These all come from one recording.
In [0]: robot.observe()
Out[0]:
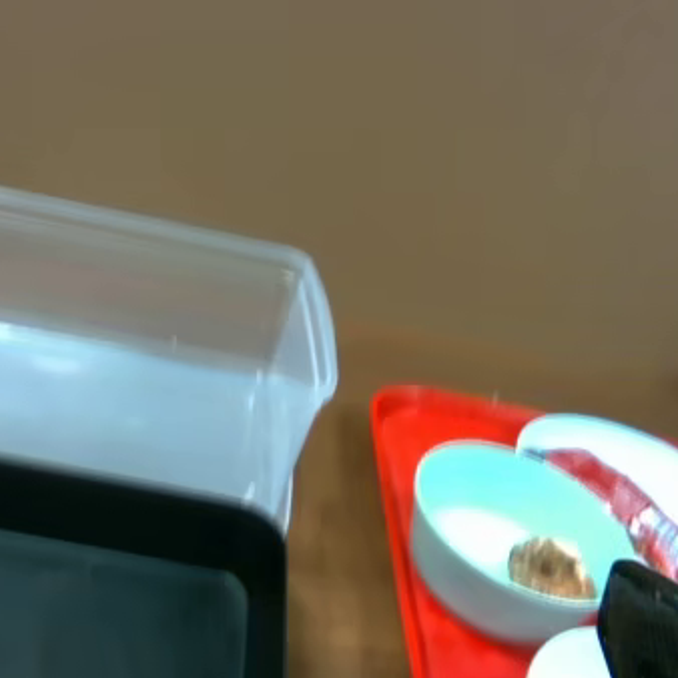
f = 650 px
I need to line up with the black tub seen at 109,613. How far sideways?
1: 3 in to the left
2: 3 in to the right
1
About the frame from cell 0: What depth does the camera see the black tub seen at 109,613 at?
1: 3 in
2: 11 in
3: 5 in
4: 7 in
2
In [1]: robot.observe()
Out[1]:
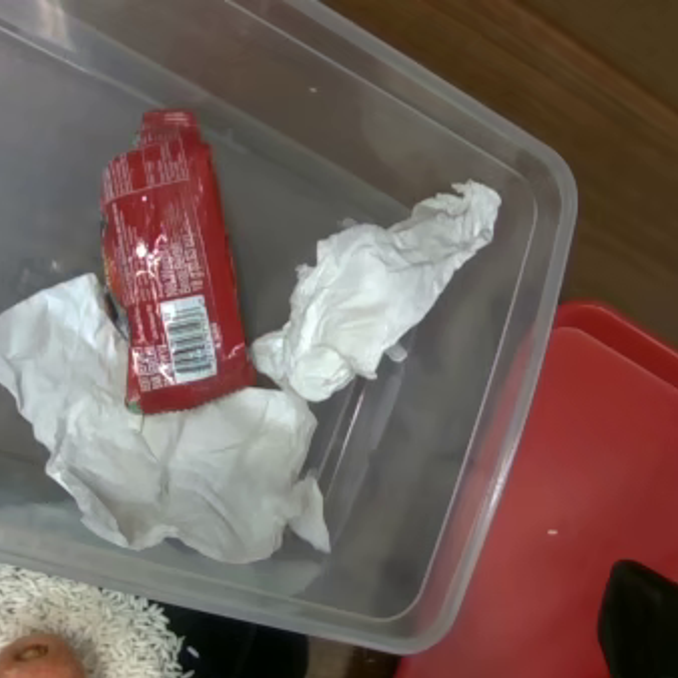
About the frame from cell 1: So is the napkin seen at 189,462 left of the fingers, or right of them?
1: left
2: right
1
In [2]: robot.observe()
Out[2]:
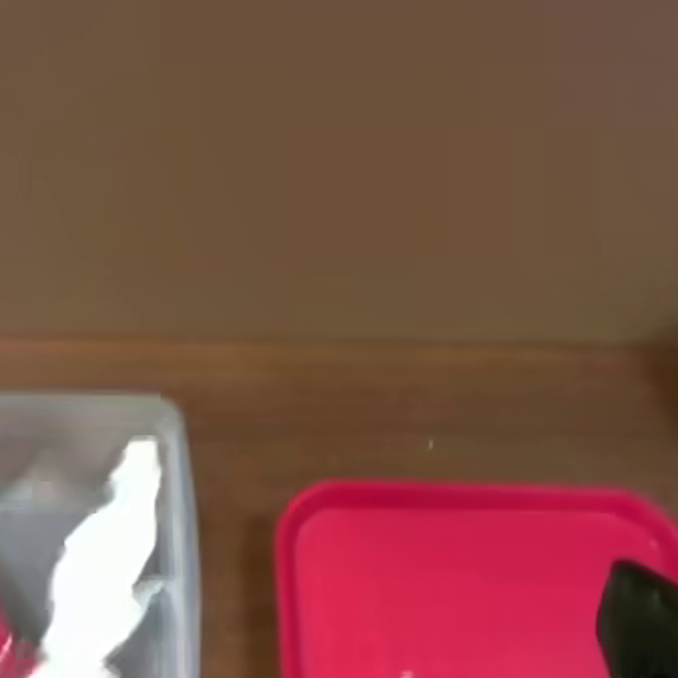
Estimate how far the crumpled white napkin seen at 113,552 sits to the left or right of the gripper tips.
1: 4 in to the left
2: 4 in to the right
1
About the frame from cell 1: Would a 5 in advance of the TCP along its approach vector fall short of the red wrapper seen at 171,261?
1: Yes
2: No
1
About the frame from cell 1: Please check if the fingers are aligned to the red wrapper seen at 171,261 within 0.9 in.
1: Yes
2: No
2
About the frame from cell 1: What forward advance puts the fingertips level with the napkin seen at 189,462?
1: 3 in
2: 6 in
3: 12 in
2
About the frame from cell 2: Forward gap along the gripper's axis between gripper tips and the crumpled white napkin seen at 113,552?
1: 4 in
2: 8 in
2
